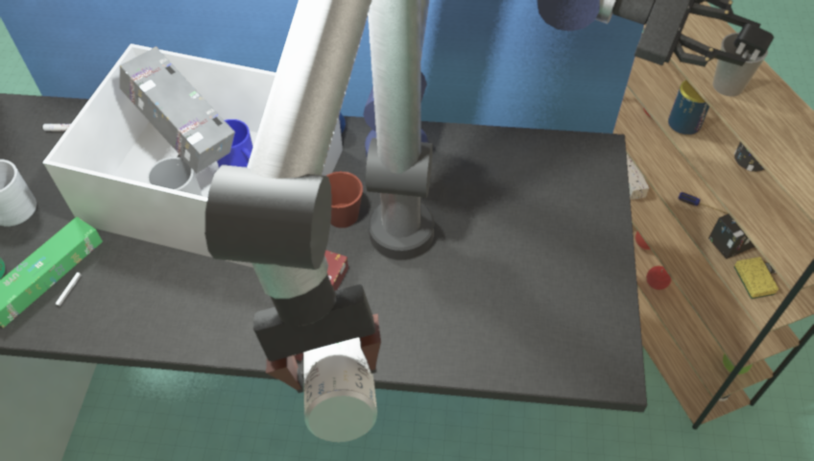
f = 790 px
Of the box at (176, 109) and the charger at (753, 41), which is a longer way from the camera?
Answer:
the box
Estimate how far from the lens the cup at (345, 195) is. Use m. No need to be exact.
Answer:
1.4 m
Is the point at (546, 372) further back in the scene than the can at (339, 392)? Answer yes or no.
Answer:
yes
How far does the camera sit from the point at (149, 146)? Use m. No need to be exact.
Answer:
1.5 m
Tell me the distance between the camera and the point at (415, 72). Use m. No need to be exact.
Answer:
1.1 m
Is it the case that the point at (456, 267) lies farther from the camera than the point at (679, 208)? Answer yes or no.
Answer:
no
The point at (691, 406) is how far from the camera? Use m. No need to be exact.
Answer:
2.1 m
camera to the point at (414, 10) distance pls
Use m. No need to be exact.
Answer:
1.0 m
